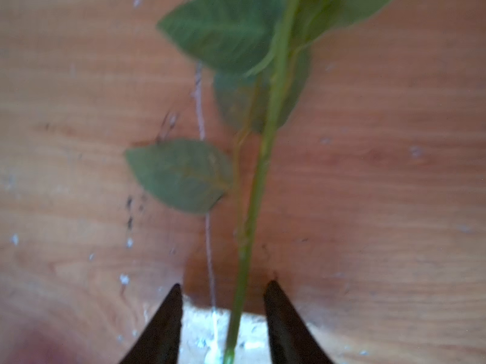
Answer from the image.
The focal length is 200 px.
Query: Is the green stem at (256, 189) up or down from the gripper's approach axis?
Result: Shift up.
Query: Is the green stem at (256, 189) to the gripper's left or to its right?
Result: That's right.
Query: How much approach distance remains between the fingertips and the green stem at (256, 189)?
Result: Approx. 1.9 cm.
